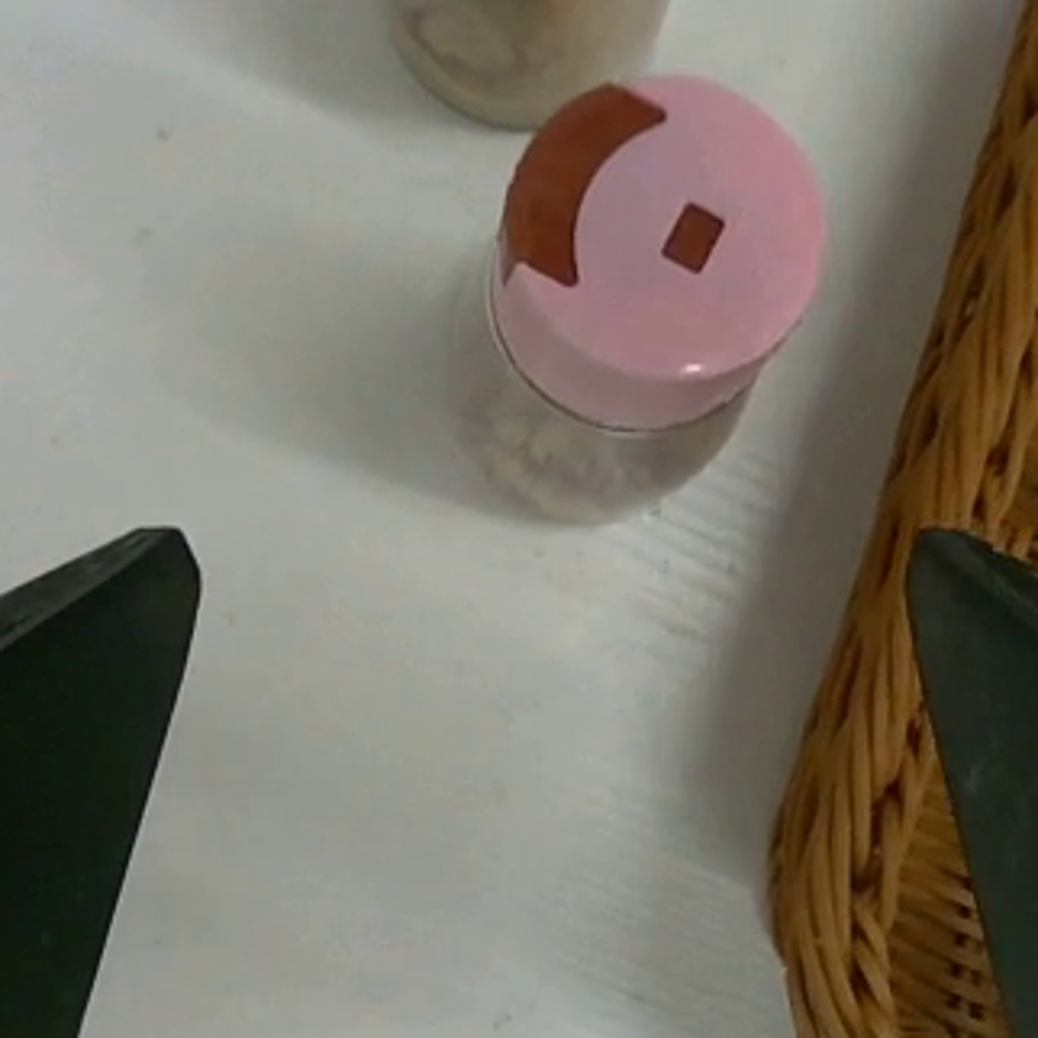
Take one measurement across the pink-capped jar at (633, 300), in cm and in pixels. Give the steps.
True size ≈ 4.2 cm
Edge pixels: (504, 222), (755, 374)
Apparent size = √((755 − 504)² + (374 − 222)²) = 293 px
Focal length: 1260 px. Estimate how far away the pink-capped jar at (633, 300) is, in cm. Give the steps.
Depth = focal length × true size ÷ apparent size = 1260 × 4.2 ÷ 293 = 18.1 cm
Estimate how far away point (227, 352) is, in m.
0.275
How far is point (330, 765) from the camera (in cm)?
26.1
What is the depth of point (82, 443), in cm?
26.8
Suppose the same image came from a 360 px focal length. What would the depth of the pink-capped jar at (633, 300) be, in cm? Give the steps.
Depth = focal length × true size ÷ apparent size = 360 × 4.2 ÷ 293 = 5.2 cm
